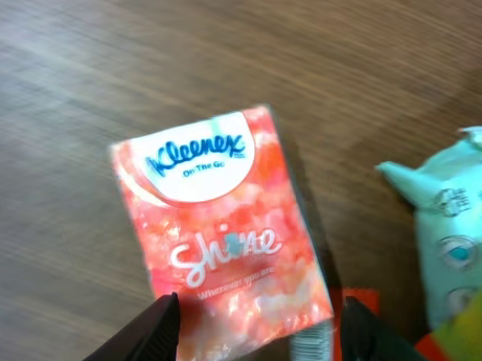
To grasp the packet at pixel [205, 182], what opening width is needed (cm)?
5.1 cm

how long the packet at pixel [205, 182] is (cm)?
7.3 cm

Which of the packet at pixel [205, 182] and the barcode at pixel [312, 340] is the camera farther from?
The barcode

